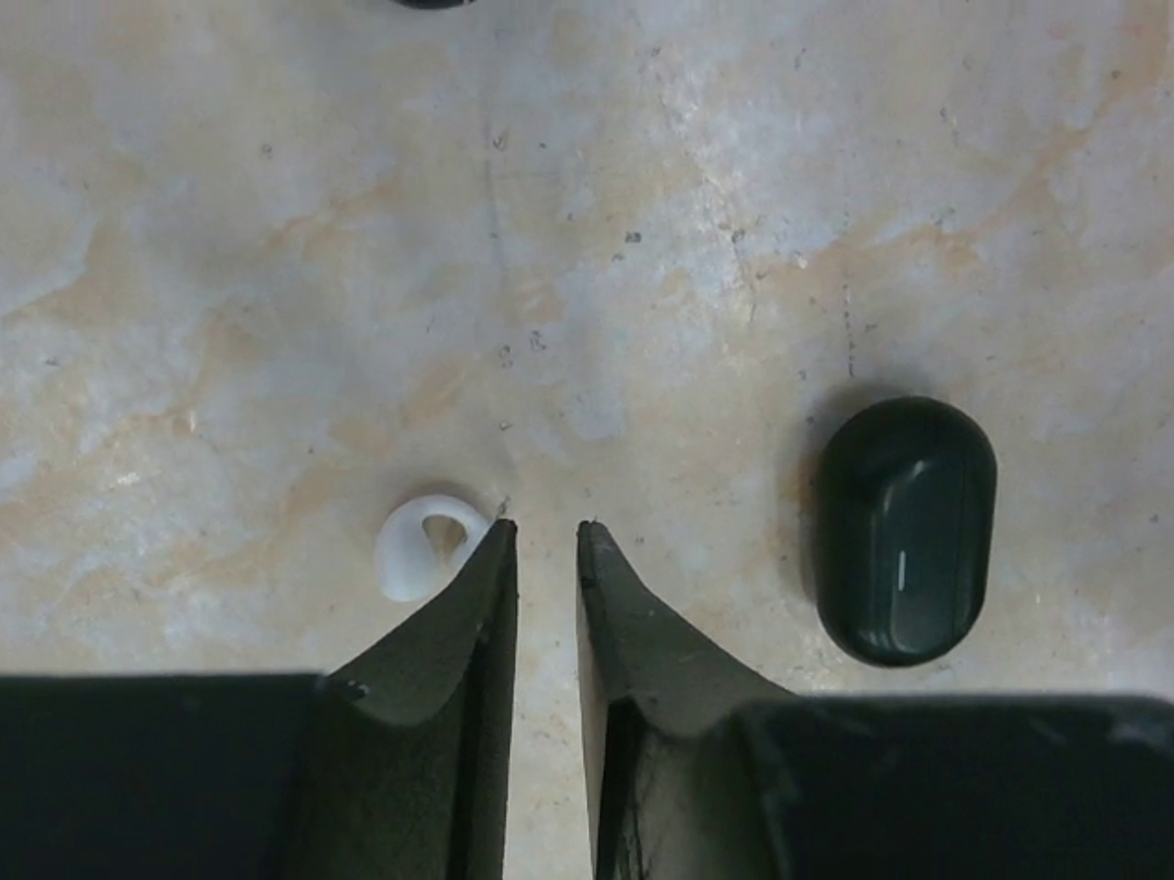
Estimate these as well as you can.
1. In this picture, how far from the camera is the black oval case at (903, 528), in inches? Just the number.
6.6
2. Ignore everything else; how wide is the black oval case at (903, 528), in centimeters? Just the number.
3.7
